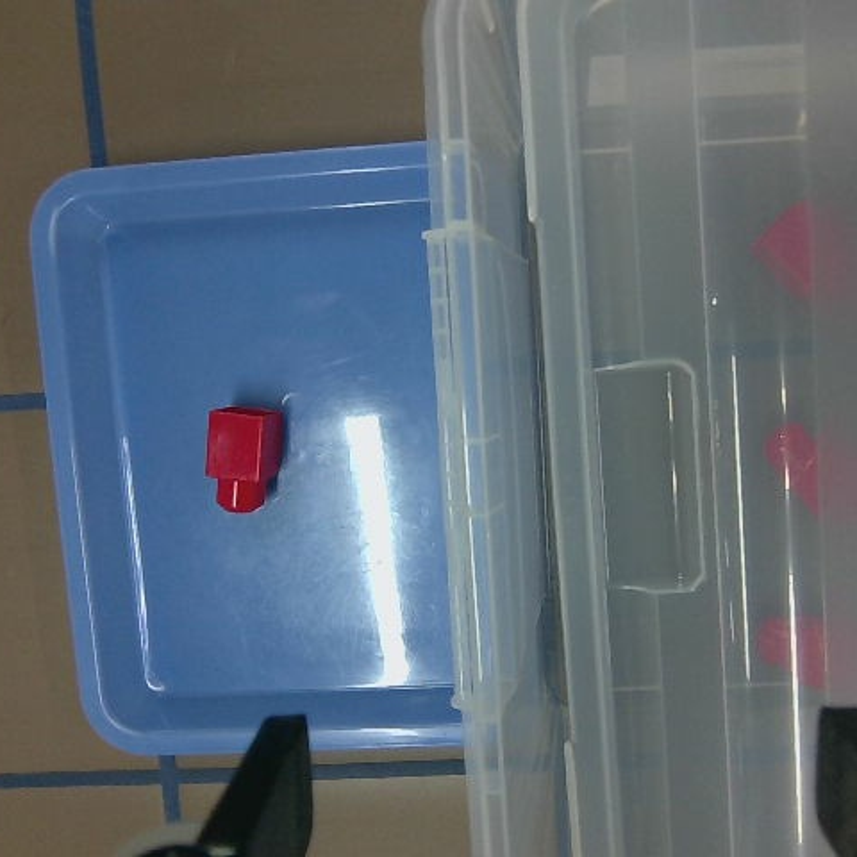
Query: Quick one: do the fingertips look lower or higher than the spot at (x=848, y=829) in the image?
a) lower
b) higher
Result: b
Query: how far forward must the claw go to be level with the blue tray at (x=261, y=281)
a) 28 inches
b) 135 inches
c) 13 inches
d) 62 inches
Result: c
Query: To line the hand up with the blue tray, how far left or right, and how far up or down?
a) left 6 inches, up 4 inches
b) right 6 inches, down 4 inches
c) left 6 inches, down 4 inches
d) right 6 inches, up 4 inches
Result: a
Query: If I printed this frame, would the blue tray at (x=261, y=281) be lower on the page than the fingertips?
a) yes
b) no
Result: b
